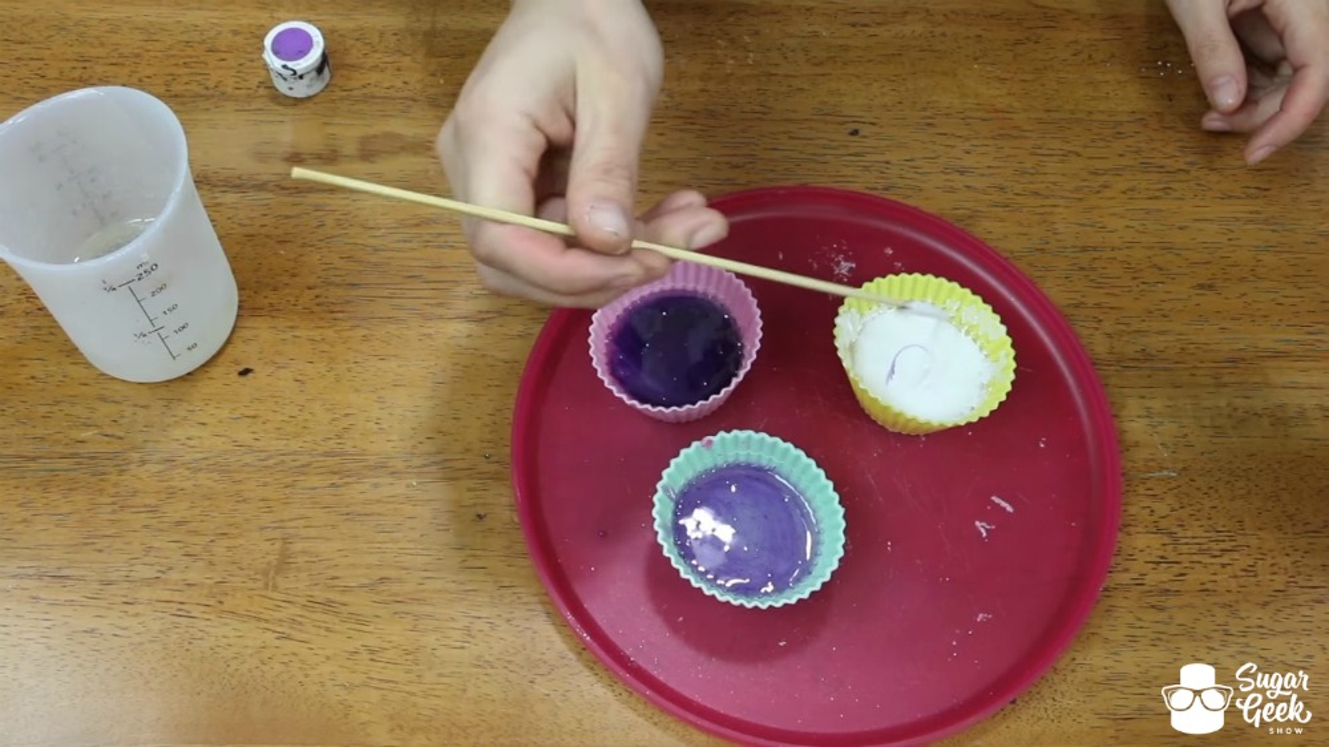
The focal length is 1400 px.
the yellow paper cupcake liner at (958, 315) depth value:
20.7 inches
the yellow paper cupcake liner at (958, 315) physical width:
2.7 inches
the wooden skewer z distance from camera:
17.3 inches
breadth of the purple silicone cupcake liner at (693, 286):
2.6 inches
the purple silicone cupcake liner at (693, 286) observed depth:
21.1 inches
